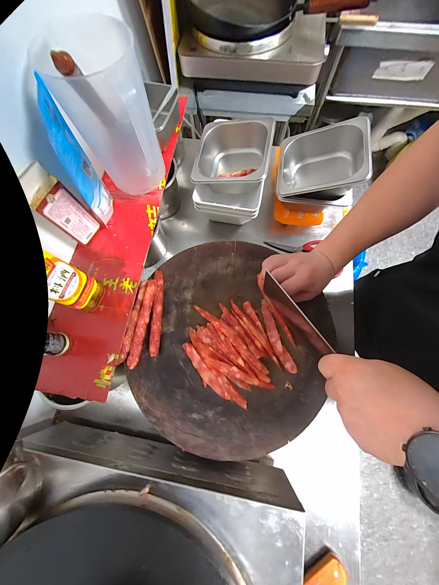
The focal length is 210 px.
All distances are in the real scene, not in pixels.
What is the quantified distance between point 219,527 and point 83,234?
51.0cm

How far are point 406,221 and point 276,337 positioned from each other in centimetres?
27.0

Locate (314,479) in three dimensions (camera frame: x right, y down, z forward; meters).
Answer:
(0.293, 0.575, 0.650)

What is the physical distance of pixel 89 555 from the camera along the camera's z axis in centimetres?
24.1

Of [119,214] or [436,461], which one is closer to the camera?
[436,461]

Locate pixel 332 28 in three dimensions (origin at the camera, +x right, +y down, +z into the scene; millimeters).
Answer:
(420, -980, 784)

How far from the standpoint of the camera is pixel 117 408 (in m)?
0.458

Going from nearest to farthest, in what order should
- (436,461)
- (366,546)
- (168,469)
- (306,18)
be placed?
(436,461) → (168,469) → (306,18) → (366,546)

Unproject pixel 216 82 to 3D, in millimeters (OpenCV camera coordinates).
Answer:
(-8, -669, 672)

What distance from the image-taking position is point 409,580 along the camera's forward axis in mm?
956

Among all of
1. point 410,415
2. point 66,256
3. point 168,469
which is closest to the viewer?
point 410,415

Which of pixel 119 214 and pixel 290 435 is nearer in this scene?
pixel 290 435

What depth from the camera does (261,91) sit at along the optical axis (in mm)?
671

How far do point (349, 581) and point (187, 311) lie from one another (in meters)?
0.520

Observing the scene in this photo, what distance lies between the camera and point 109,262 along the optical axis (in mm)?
416

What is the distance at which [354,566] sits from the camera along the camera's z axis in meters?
0.356

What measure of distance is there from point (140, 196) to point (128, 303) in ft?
0.773

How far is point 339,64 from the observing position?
0.914 metres

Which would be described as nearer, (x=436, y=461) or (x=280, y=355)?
(x=436, y=461)

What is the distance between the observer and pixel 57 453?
310 mm

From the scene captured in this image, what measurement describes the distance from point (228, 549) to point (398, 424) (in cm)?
27.1

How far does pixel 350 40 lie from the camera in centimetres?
83.7

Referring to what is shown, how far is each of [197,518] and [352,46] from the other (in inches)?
60.10
